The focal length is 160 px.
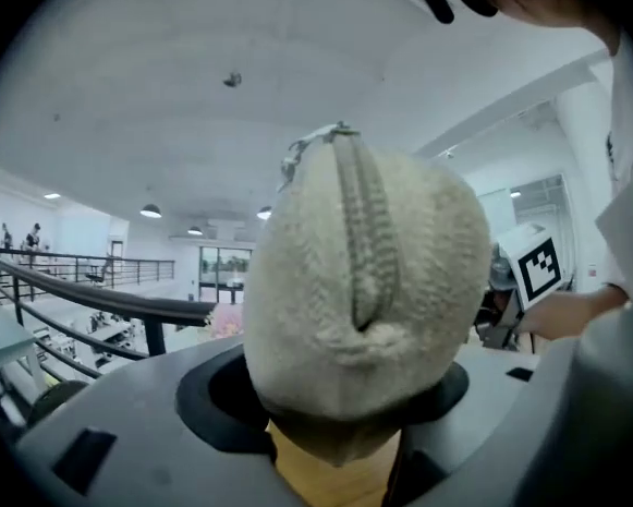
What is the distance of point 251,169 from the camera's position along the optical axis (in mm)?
3474

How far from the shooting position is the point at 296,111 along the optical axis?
2062 millimetres

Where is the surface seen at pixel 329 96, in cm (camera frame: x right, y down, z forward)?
(16.8, -220.1, 177.5)

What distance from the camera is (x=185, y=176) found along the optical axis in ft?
10.772

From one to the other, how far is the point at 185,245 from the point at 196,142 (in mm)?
3890

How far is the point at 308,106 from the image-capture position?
77.38 inches

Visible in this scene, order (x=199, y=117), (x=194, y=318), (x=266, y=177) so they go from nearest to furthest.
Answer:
(x=194, y=318)
(x=199, y=117)
(x=266, y=177)

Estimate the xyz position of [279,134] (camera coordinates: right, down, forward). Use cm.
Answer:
(-67.7, -212.7, 254.4)

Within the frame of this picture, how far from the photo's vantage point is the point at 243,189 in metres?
4.215

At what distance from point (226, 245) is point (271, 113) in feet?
14.144

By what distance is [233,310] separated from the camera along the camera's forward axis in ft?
0.989

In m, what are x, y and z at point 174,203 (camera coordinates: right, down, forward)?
(-4.552, -1.579, 4.256)

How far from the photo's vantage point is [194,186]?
3.779 m

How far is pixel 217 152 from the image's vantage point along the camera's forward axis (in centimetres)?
277.4

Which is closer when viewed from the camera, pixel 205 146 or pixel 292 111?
pixel 292 111

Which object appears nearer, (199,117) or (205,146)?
(199,117)

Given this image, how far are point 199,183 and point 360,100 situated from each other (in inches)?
164.56

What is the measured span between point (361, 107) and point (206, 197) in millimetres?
4751

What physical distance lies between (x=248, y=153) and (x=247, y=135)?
0.492 m

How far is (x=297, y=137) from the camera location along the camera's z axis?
2644mm

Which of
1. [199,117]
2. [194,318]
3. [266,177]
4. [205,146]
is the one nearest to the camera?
[194,318]

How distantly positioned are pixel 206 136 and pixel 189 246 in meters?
4.081
